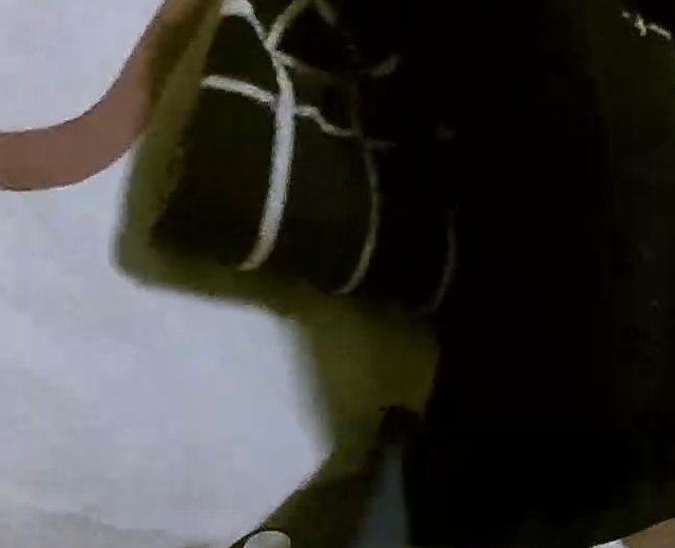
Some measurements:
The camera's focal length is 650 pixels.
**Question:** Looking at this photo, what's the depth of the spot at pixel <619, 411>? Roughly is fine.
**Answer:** 9 cm

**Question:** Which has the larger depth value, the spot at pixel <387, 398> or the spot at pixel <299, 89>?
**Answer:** the spot at pixel <387, 398>

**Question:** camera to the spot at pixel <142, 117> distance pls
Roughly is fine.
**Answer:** 11 cm

